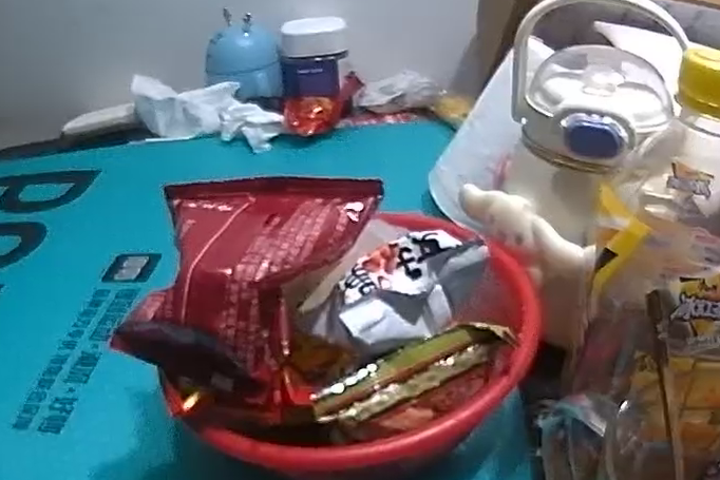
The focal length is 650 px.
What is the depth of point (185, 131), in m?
0.646
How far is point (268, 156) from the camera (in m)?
0.589
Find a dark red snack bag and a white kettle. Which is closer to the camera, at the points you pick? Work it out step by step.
Dark red snack bag: at (220, 331), depth ≈ 22.6 cm
White kettle: at (589, 103), depth ≈ 27.1 cm
Compare the depths: 22.6 < 27.1
Closer: dark red snack bag
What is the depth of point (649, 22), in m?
0.460
